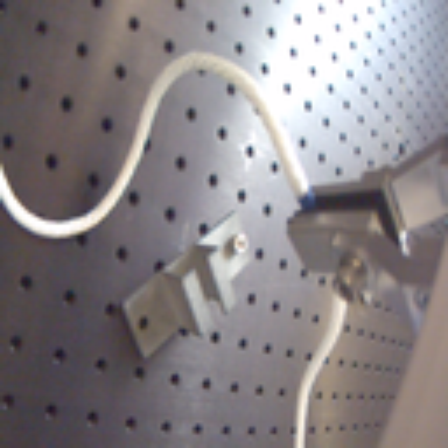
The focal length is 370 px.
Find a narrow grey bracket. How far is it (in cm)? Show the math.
Pixel: (176, 299)
Edges: (137, 338), (246, 251)
Span in pixels = sqrt((246 - 137)**2 + (338 - 251)**2) = 139 px
Physical span ~ 8.4 cm
Depth = focal length * physical span / span in pixels = 370 * 8.4 / 139 = 22.4 cm
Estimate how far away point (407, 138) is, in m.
0.39
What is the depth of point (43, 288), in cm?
17.3
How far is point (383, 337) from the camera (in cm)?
37.3
